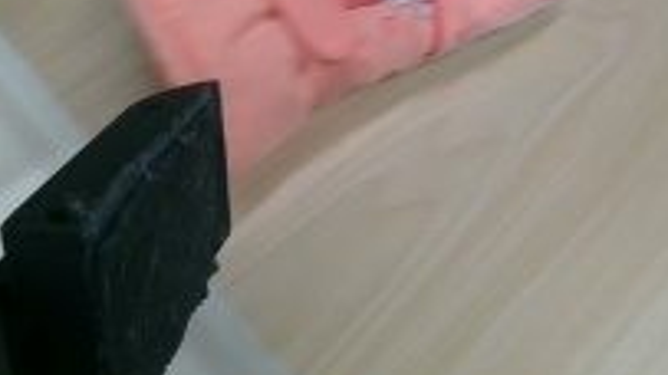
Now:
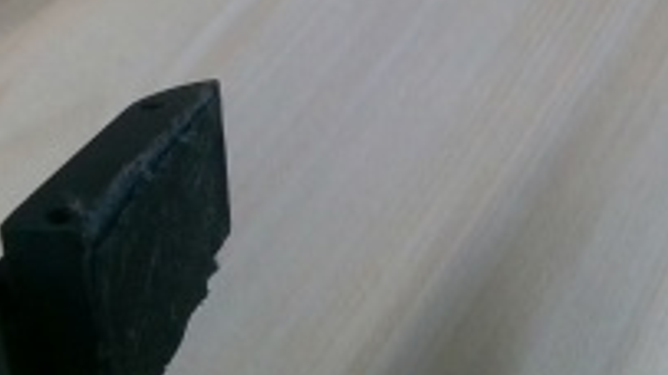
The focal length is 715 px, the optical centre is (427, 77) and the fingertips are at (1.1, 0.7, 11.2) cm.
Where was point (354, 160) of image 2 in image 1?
[632, 206]
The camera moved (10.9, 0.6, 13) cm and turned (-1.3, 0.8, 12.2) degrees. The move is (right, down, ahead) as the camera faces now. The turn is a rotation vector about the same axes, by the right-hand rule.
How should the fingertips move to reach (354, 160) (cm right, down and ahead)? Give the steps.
In image 1: (632, 206)
Lens distortion: small
Corrected for the turn = (632, 206) rotated by (1.3, -0.8, -12.2) degrees = (641, 144)
Disparity in x = 641 - 354 = 287 px
Pixels from centre = 641 - 427 = 214 px
Depth = (focal length * move right - pixels from centre * move ahead) / disparity = (715 * 10.9 - 214 * 13) / 287 = (7793.5 - 2782) / 287 = 5011.5 / 287 = 17.5 cm
Right of the camera = (x - centre x) * depth / focal length = (354 - 427) * 17.5 / 715 = -1.8 cm
Down from the camera = (y - centre y) * depth / focal length = (160 - 77) * 17.5 / 715 = 2.0 cm
Offset = (right, down, depth) - fingertips = (-1.8, 2.0, 17.5) - (1.1, 0.7, 11.2) = (-2.9, 1.3, 6.3) cm
Between the fingers? no
